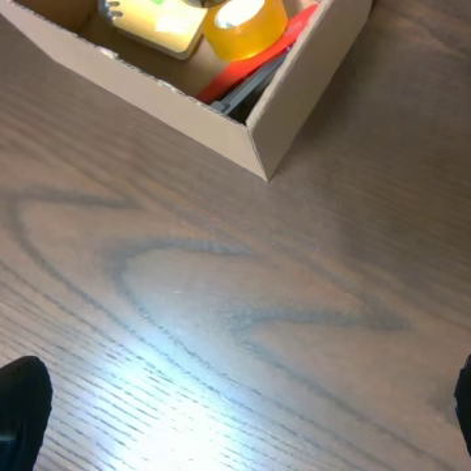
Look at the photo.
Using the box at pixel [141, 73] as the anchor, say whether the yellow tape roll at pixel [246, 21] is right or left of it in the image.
right

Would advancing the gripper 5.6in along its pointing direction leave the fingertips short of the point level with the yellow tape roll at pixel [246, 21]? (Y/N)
Y

